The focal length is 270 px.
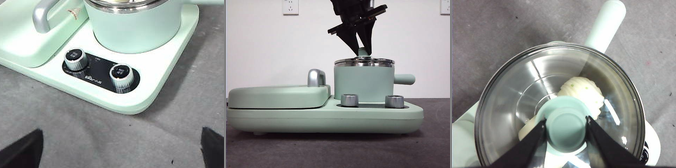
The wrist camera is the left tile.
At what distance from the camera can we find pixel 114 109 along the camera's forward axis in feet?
1.257

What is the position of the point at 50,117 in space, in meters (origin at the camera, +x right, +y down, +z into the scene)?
(-0.099, 0.055, 0.441)

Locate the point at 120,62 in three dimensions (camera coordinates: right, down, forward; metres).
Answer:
(0.014, -0.033, 0.415)

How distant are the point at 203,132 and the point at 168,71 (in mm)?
279

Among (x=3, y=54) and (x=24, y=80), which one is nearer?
(x=3, y=54)

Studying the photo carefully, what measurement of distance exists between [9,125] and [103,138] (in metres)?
0.160

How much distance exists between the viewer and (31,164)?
0.111 metres

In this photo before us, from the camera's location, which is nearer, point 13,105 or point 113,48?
point 113,48

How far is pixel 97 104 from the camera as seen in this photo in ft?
1.321

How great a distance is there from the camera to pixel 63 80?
0.414 meters

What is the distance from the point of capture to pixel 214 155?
10.5 cm

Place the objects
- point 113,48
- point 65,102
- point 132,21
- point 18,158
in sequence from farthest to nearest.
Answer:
point 65,102 → point 113,48 → point 132,21 → point 18,158

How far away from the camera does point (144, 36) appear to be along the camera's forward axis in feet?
1.289

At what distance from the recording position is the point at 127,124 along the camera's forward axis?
1.334ft

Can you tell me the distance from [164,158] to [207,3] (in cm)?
23.6

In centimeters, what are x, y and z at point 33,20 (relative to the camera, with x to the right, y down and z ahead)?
(-12.4, -10.2, 43.0)

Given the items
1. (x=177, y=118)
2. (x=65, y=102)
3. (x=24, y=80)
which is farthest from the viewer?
(x=24, y=80)

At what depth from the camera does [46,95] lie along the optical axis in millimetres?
472

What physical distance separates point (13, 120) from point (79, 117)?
112 mm

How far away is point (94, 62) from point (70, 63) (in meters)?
0.039

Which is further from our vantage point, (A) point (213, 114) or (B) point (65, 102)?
(B) point (65, 102)

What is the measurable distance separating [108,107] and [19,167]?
288 mm

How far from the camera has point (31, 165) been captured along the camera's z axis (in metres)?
0.111
